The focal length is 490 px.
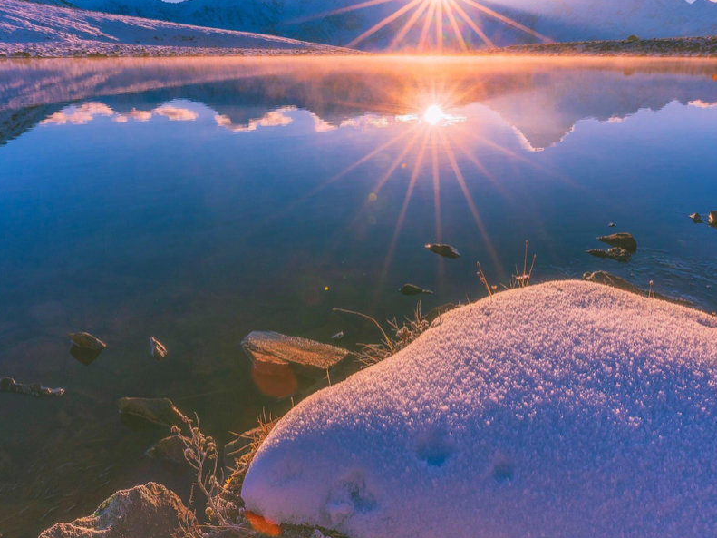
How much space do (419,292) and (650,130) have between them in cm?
2228

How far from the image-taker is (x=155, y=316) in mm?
8420

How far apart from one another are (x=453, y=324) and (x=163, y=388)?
15.0 feet

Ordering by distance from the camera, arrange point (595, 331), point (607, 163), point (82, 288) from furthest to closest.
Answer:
point (607, 163), point (82, 288), point (595, 331)

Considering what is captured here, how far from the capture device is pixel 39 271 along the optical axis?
32.1 feet

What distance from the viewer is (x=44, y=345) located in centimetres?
758

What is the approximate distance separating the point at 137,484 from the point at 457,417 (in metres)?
4.15

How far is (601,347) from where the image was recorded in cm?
350

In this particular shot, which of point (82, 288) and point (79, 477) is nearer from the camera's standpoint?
point (79, 477)

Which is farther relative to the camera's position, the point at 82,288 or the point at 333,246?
the point at 333,246

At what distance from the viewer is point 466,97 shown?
130 feet

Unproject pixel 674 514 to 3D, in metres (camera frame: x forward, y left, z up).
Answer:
(2.70, -1.66, -1.26)

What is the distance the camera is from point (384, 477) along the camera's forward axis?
123 inches

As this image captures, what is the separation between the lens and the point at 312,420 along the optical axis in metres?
3.49

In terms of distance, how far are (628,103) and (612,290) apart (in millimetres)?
37014

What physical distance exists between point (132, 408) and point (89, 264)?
5.06 m

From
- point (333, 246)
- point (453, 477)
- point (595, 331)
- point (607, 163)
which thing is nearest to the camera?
point (453, 477)

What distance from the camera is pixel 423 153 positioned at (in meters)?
19.9

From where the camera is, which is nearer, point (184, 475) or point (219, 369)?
point (184, 475)

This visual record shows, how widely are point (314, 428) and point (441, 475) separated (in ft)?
2.95

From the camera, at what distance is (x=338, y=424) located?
3.39 meters

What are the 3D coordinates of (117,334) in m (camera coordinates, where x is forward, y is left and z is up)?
(7.94, 3.89, -1.00)

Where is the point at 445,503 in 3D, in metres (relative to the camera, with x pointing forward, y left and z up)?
(3.00, -0.51, -1.35)
